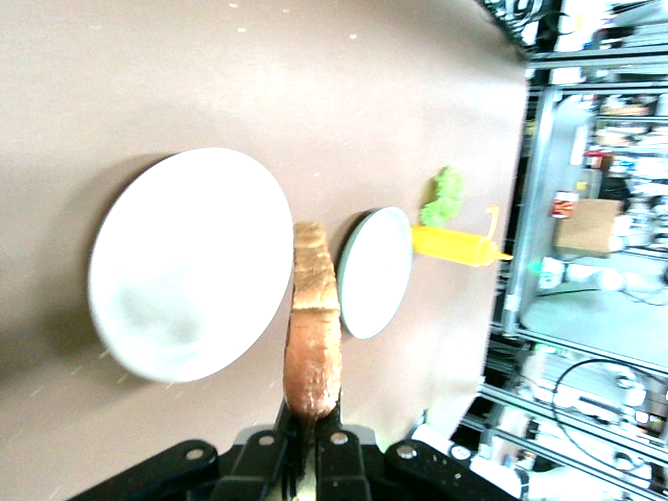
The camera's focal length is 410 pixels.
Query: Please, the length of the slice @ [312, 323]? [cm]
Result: 3.7
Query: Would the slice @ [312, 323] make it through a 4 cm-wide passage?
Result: yes
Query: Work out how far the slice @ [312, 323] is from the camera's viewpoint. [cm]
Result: 14.4
